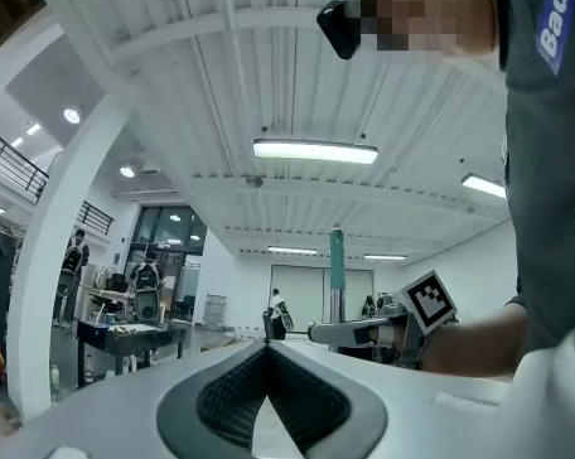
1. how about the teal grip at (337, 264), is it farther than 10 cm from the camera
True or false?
true
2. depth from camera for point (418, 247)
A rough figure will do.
around 429 cm
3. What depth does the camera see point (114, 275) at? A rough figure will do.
around 301 cm
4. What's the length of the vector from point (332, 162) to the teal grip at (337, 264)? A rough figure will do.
around 225 cm
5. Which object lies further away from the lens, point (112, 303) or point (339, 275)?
point (112, 303)
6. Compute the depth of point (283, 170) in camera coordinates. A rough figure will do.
around 248 cm
